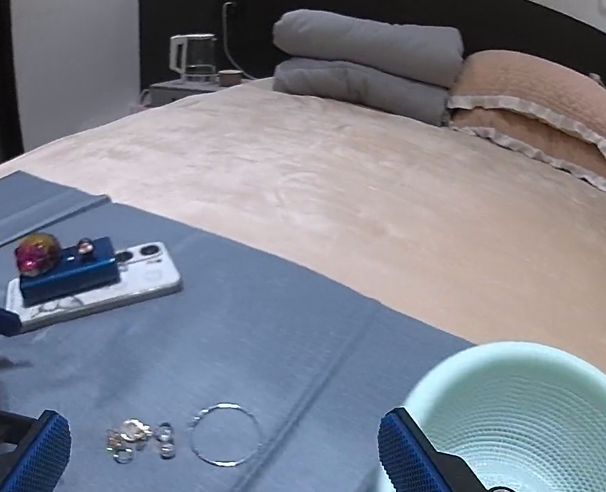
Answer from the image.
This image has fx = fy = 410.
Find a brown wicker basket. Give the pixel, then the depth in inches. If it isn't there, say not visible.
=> not visible
How far back from the lens is the pale mint perforated plastic basket seen at (548, 386), in inches? Roughly is fine. Reply in plain English. If it isn't there, say not visible.
=> I'd estimate 9 inches.
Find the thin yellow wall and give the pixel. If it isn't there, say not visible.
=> not visible
